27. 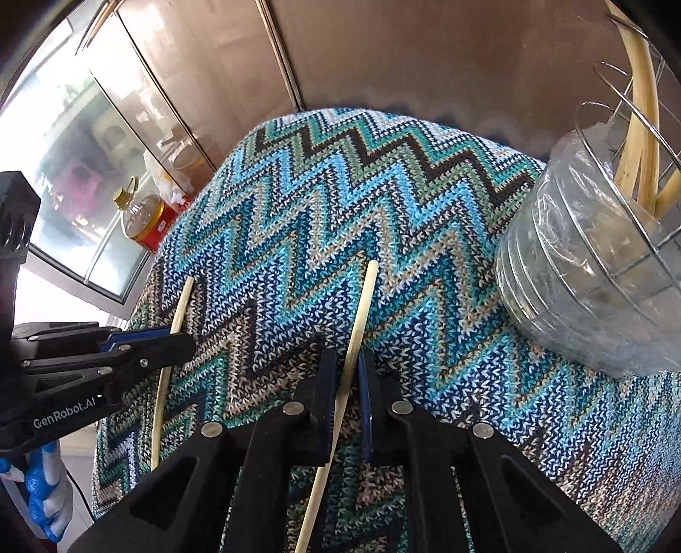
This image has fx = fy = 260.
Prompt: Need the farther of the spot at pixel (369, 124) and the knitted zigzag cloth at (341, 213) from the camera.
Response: spot at pixel (369, 124)

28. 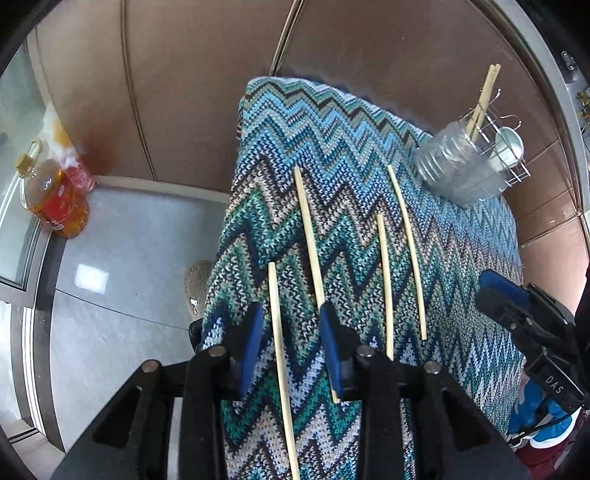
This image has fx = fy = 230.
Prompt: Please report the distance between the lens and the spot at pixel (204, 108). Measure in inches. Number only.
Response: 12.7

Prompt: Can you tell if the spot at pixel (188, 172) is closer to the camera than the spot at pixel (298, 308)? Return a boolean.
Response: False

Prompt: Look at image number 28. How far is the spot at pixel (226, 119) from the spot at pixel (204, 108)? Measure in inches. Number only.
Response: 1.9

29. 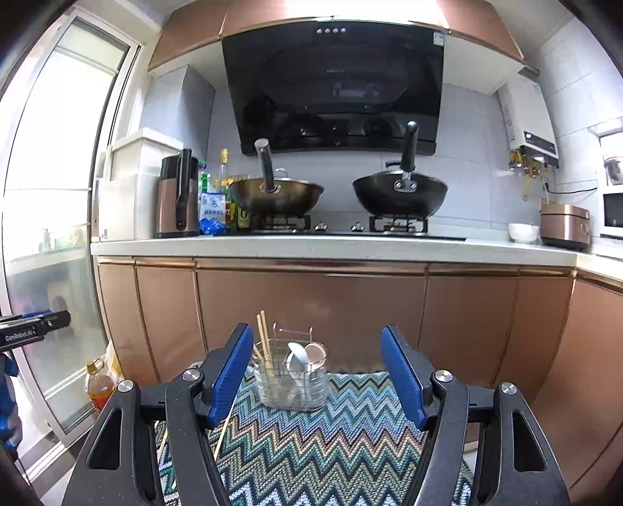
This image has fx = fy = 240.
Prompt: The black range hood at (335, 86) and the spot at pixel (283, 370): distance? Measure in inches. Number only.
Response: 34.1

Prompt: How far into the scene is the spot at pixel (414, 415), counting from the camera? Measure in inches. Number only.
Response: 2.7

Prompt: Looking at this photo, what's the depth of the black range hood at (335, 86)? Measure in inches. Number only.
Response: 26.2

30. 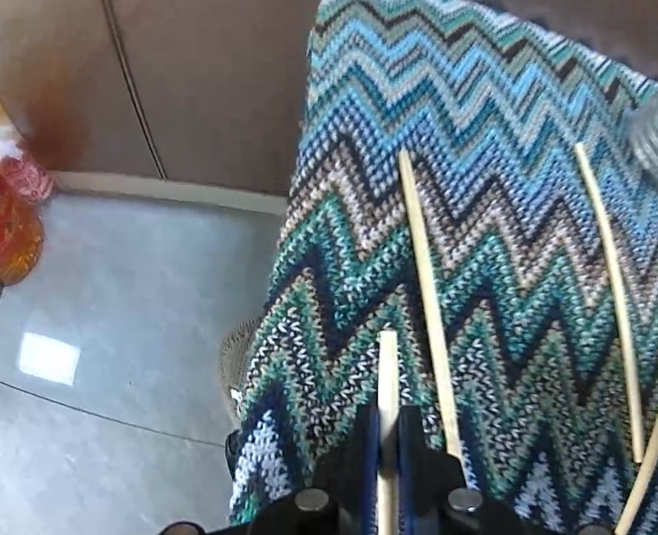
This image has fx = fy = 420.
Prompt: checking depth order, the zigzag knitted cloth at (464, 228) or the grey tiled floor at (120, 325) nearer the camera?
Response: zigzag knitted cloth

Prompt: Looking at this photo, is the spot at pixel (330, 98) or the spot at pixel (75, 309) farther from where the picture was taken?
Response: spot at pixel (75, 309)

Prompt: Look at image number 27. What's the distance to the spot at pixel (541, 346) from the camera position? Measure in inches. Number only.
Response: 4.1

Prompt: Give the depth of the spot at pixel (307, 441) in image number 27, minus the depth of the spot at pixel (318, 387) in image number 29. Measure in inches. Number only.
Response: -13.7

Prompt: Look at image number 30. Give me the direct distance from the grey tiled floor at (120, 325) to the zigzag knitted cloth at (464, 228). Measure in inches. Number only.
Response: 23.7

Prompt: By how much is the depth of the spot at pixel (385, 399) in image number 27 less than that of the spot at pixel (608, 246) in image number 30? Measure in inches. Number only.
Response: 4.5

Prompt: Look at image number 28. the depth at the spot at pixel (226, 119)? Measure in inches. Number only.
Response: 13.9

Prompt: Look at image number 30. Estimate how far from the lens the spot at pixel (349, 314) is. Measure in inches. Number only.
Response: 6.8

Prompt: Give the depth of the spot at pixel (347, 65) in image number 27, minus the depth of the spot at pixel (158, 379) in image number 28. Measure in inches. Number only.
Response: 3.9

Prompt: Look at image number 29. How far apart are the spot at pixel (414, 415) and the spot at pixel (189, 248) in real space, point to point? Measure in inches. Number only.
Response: 24.0

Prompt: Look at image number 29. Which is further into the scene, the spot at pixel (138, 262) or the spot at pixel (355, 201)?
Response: spot at pixel (355, 201)

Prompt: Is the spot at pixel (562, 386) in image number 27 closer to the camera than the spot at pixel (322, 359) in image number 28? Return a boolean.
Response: True

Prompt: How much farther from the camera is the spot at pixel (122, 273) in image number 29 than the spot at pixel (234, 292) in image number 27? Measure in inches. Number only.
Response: 18.3

